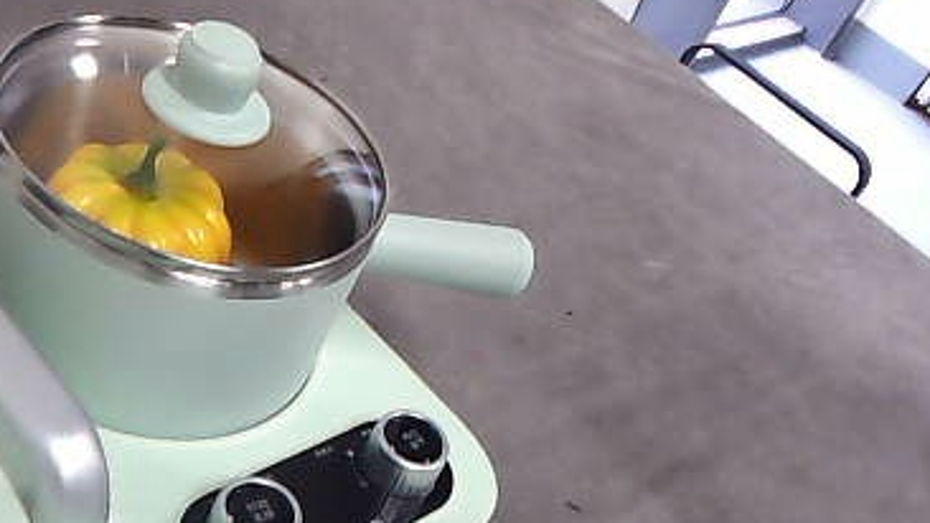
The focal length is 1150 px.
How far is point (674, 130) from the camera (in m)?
0.912
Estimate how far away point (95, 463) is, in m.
0.354
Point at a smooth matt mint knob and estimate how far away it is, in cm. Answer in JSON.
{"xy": [202, 95], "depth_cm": 41.4}
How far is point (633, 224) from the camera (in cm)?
79.4
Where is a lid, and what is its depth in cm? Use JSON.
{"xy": [163, 143], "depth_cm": 45.1}
